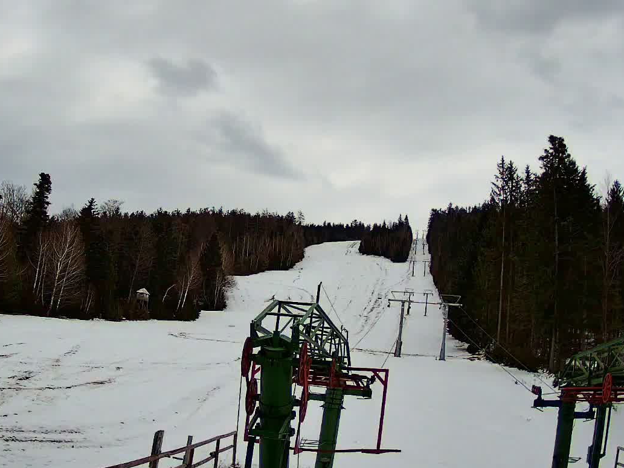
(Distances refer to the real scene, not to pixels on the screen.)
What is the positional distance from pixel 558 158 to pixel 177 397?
1215 inches

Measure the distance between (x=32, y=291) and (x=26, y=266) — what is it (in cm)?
301

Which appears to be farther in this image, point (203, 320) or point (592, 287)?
point (203, 320)

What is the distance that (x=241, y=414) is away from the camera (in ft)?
87.6

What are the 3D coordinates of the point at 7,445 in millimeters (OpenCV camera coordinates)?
(-9493, 6585, 16068)

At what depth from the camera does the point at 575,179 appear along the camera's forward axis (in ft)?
133

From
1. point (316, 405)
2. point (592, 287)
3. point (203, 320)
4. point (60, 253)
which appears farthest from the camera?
point (203, 320)

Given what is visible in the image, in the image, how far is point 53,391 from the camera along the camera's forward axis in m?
24.1

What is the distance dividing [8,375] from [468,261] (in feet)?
171

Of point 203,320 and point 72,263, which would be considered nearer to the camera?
point 72,263

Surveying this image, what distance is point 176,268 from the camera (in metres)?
72.0

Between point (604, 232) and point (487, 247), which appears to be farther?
point (487, 247)

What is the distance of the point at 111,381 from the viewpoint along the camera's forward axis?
1095 inches

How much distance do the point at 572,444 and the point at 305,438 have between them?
14.4 m

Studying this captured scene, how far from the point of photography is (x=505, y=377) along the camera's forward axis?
127 feet

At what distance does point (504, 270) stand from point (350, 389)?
3657cm

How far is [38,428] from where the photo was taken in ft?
61.3

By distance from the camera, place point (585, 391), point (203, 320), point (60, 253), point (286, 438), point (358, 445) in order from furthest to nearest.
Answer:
point (203, 320)
point (60, 253)
point (358, 445)
point (585, 391)
point (286, 438)

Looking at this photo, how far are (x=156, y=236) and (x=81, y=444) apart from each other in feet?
193

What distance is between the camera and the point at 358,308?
77.4m

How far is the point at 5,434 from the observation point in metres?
17.1

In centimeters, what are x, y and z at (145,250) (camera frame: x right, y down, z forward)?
(-2190, 214, 6874)

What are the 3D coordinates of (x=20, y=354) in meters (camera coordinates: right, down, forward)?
(-16.89, 7.01, 29.77)
